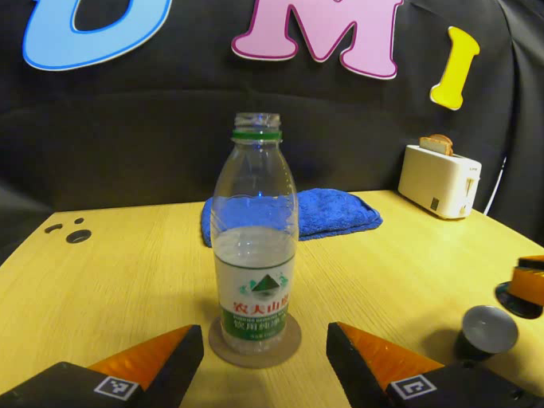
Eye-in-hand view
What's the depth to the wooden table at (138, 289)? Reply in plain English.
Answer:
About 27.3 centimeters from the camera.
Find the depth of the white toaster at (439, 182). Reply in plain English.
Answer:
That's 48.4 centimeters.
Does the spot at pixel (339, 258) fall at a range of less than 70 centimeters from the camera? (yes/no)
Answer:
yes
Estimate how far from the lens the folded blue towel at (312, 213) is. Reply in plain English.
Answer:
The depth is 46.0 centimeters.
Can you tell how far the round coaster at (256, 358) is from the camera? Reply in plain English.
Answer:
About 19.5 centimeters.
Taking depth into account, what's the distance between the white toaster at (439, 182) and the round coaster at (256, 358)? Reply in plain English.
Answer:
My estimate is 52.9 centimeters.
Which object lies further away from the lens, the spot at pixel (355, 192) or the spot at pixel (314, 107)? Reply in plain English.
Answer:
I think the spot at pixel (355, 192).
